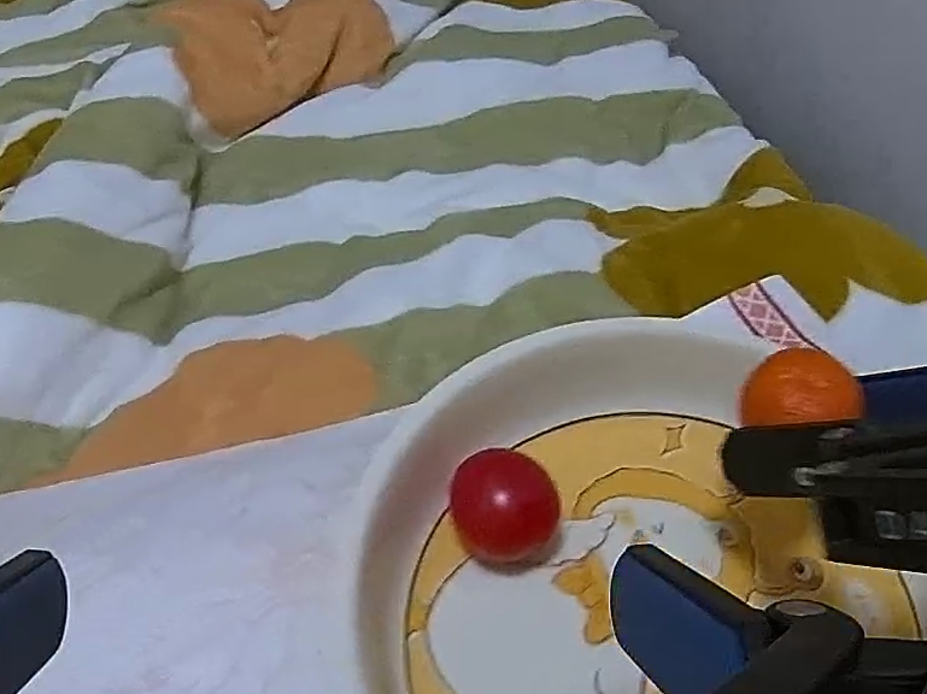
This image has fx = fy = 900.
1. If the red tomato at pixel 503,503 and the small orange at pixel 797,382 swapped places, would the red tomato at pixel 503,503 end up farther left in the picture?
no
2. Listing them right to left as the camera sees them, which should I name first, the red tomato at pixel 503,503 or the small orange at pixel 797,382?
the small orange
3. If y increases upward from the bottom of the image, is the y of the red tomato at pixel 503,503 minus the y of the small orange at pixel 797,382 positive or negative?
negative
